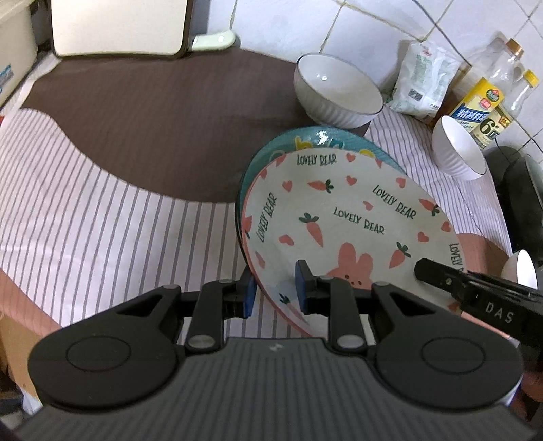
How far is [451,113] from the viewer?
342mm

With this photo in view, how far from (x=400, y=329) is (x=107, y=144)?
28.9 cm

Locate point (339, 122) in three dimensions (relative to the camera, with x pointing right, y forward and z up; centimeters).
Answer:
(7.2, 26.6, 10.2)

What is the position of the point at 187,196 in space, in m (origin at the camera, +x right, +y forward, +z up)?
(-0.082, 0.222, 0.015)

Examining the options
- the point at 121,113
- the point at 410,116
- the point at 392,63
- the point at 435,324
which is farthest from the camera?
the point at 410,116

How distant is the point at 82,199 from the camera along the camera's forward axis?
19.1 centimetres

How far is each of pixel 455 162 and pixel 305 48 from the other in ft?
0.965

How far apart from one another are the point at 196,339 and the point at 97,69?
15.72 inches

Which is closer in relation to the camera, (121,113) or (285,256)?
(285,256)

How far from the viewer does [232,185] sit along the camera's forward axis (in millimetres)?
239

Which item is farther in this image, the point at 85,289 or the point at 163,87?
the point at 163,87

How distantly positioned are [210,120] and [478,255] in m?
0.433

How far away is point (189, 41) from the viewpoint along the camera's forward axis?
0.283 metres

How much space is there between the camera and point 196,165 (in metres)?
0.237

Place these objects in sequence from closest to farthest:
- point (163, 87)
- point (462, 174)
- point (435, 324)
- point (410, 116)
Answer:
point (435, 324) → point (163, 87) → point (462, 174) → point (410, 116)

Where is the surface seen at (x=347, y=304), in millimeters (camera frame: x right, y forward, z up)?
(24, 79, -31)

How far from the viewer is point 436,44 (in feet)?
0.923

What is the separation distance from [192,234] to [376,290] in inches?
6.49

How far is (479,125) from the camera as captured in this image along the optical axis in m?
0.352

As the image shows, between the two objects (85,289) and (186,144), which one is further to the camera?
(186,144)

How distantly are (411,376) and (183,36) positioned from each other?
39.7 cm

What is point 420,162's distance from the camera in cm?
33.6

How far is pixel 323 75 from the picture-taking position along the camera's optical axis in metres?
0.295
